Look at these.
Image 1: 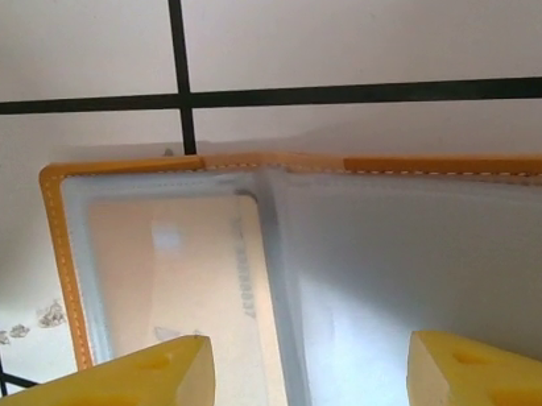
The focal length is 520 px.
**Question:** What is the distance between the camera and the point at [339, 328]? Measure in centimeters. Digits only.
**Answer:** 11.5

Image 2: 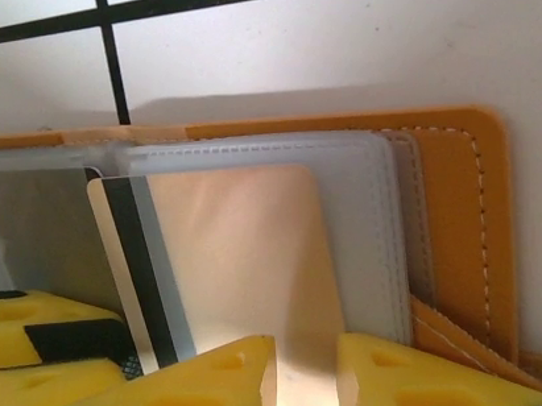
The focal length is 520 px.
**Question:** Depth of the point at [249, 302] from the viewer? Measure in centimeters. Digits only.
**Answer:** 9.8

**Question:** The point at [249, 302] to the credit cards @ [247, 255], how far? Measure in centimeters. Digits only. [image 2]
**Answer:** 1.0

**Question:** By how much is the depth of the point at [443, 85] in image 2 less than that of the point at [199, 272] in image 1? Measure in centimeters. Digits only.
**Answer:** 5.3

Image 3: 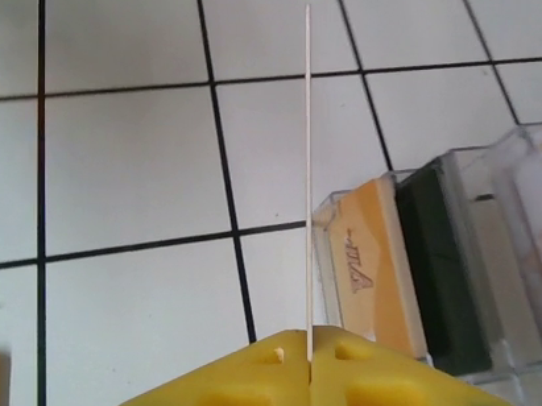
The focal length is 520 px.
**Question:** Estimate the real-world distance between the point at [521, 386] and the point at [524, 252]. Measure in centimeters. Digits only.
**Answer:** 10.4

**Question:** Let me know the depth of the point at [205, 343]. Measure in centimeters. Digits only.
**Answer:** 26.7

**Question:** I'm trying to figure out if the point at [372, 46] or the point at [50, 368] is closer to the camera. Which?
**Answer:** point at [50, 368]

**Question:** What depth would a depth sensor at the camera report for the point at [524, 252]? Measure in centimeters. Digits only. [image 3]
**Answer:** 21.3

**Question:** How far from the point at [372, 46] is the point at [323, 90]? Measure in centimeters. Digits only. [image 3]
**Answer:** 5.4

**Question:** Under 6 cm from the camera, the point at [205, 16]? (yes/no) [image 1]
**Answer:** No

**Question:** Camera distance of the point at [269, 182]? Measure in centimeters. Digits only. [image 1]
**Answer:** 11.6

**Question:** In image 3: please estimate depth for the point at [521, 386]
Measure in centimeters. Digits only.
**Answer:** 27.6

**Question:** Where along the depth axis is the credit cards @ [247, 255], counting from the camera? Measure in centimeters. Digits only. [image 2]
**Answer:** 9.4

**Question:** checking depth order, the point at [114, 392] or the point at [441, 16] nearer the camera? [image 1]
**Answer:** point at [114, 392]

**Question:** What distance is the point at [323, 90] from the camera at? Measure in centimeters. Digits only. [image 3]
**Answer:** 33.3

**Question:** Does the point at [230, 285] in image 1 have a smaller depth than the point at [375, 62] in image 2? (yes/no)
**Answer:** No

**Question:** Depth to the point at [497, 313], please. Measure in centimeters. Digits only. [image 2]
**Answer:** 8.3

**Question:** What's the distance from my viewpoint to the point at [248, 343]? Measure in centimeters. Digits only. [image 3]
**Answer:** 27.0

